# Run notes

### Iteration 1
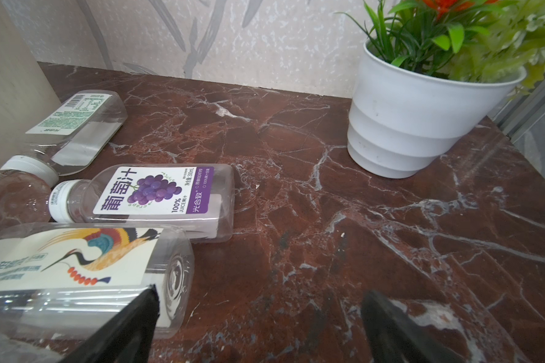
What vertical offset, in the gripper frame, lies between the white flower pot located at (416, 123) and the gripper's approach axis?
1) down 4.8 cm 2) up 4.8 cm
2
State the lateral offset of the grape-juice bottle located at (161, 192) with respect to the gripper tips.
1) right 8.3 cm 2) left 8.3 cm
2
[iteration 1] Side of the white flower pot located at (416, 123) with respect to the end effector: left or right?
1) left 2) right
2

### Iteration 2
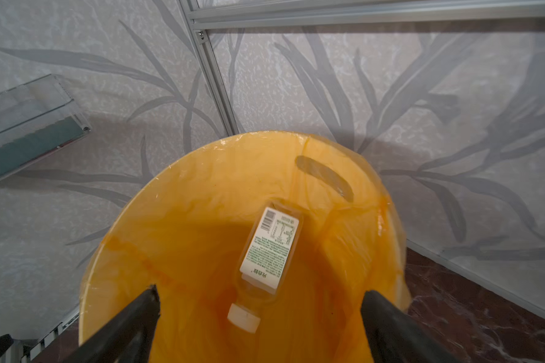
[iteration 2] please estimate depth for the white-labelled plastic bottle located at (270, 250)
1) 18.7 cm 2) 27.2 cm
2
